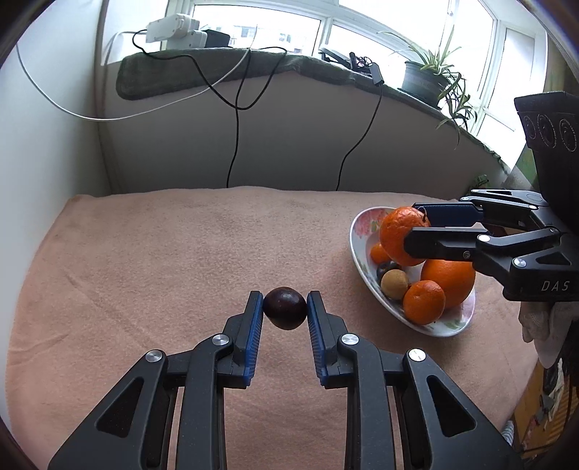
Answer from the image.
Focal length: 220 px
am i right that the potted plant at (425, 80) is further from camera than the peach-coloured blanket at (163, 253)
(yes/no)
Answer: Yes.
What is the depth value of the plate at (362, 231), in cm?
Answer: The estimated depth of the plate at (362, 231) from the camera is 23.3 centimetres.
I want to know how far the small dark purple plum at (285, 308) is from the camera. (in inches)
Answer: Along the camera's viewing axis, the small dark purple plum at (285, 308) is 4.3 inches out.
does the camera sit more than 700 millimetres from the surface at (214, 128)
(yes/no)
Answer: No.
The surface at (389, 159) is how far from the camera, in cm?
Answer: From the lens, the surface at (389, 159) is about 48.2 centimetres away.
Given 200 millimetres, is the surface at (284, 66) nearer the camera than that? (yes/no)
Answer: No.
